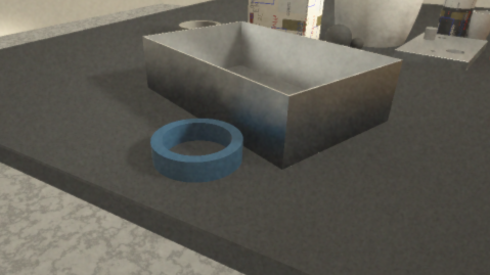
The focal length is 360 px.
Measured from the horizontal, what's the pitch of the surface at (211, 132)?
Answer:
Approximately 90°.
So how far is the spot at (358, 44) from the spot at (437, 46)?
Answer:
Approximately 158 millimeters.
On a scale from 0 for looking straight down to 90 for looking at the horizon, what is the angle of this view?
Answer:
Approximately 62°.
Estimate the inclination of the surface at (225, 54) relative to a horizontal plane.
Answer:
Approximately 90°.
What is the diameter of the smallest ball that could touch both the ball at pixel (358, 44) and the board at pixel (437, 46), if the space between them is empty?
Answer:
Approximately 68 millimeters.
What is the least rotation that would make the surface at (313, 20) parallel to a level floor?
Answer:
Approximately 90°.
